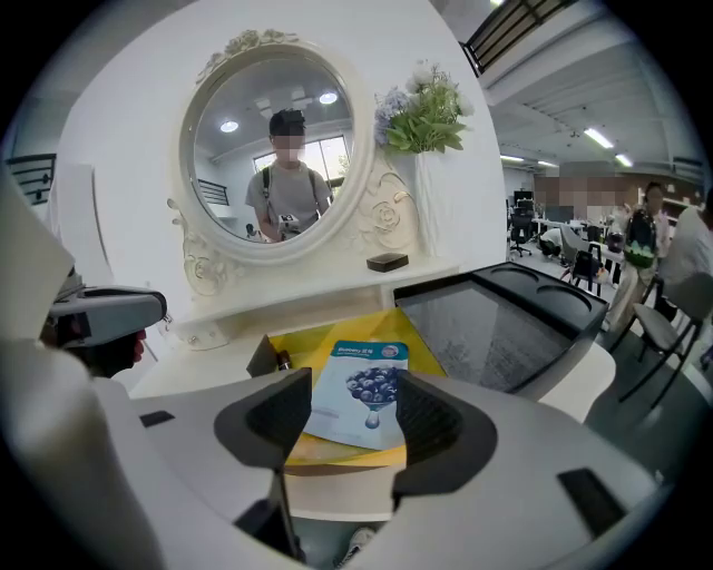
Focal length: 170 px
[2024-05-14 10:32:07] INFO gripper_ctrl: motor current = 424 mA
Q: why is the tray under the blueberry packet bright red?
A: It's yellow, not red.
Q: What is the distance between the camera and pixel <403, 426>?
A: Roughly 83 millimeters.
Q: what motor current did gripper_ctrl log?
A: 424 mA
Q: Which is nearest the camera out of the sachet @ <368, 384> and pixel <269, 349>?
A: The sachet @ <368, 384>.
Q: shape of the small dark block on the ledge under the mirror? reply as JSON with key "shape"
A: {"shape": "rectangular"}
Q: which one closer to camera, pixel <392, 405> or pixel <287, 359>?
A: Pixel <392, 405>.
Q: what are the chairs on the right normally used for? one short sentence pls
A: They're for sitting on.
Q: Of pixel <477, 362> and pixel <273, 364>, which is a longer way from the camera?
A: Pixel <273, 364>.
